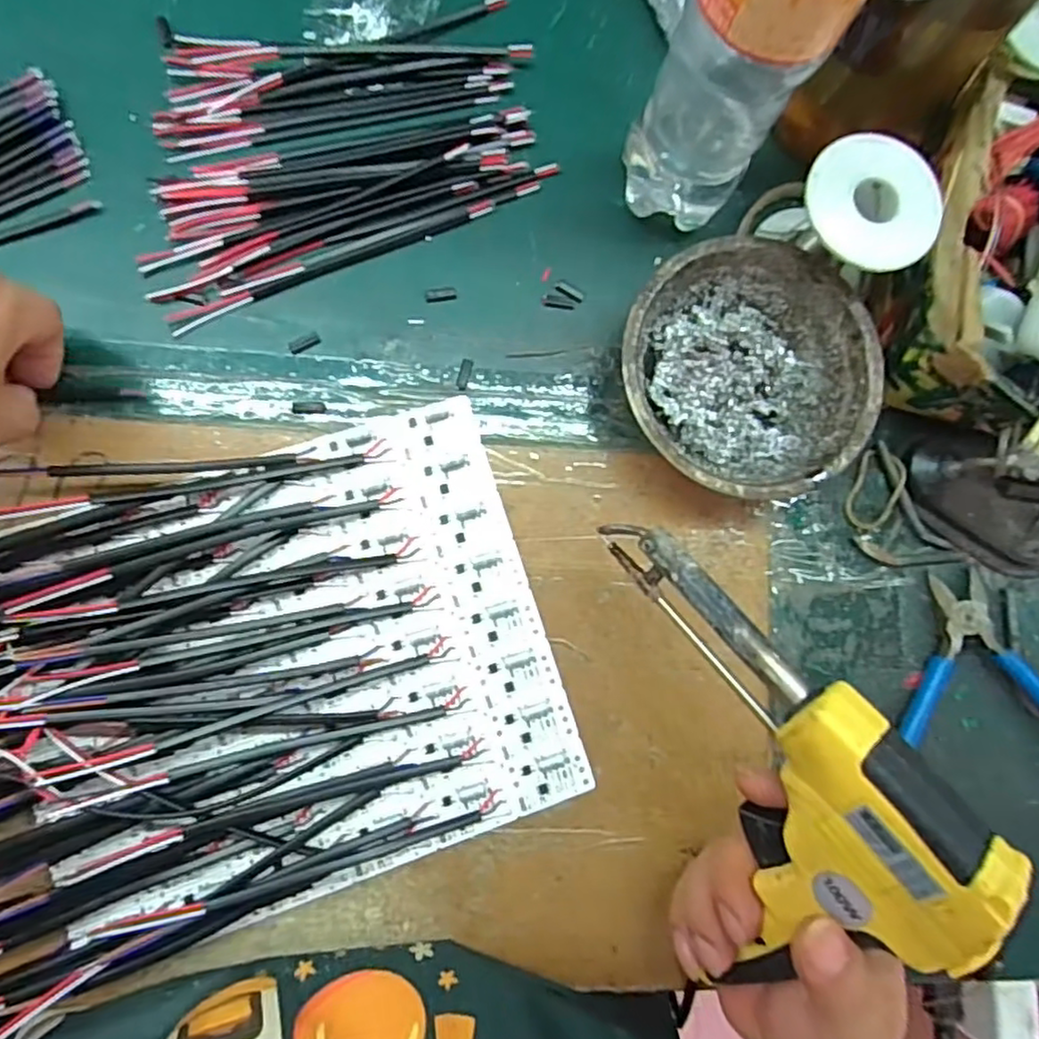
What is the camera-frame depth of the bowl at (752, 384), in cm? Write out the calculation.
Edges: (752, 237), (752, 501)
True span parallel to the image plane ≈ 13.4 cm
Apparent span = 501 − 237 = 264 px
Focal length ≈ 680 px
Distance = focal length × true span ÷ apparent span = 680 × 13.4 ÷ 264 = 34.5 cm
